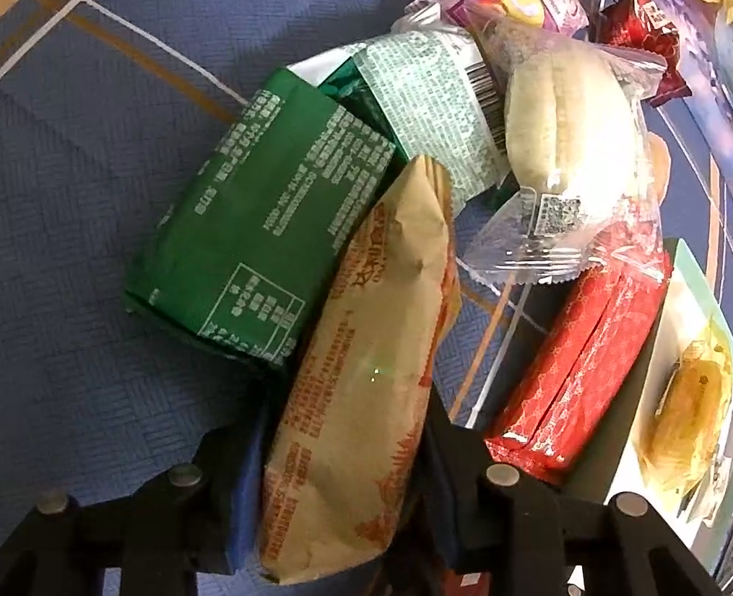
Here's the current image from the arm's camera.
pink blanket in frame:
Nope.
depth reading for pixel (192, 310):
9.6 cm.
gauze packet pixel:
Gauze packet not visible.
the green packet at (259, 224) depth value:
10.3 cm.
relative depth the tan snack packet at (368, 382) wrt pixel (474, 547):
2.6 cm.
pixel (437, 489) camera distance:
8.4 cm.
